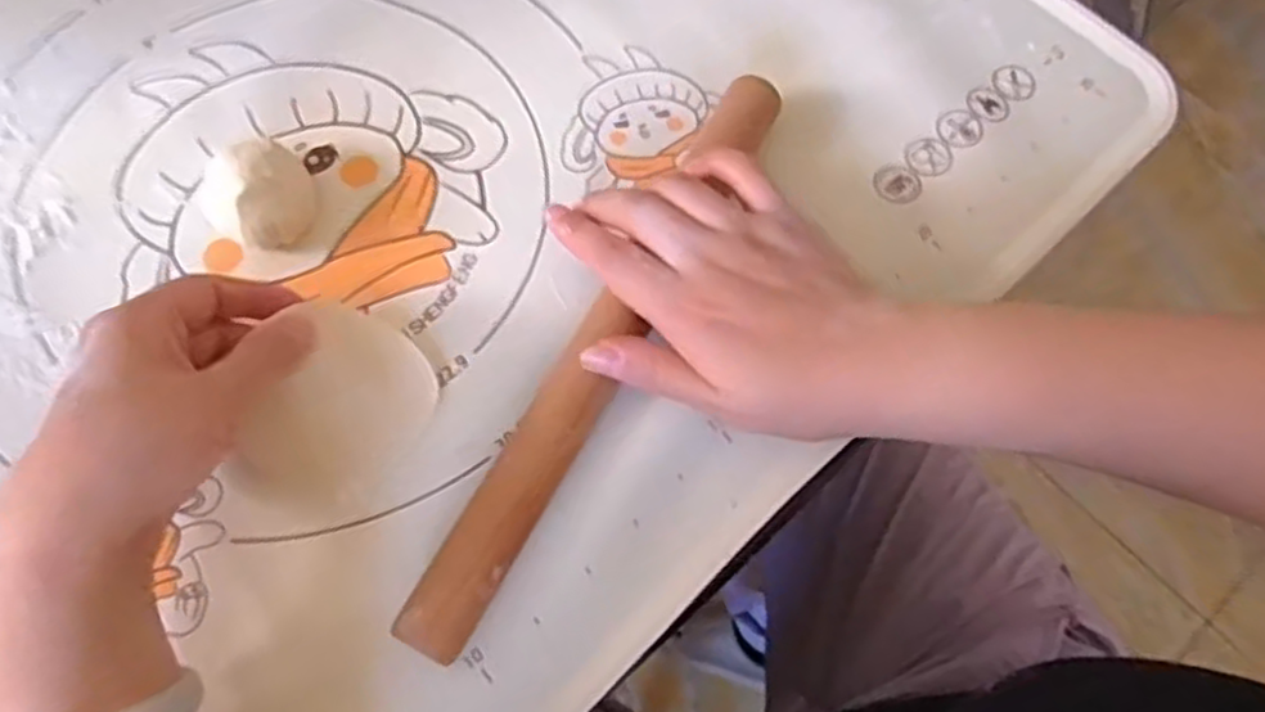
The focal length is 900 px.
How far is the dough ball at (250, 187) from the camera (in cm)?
38.0
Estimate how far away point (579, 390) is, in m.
0.344
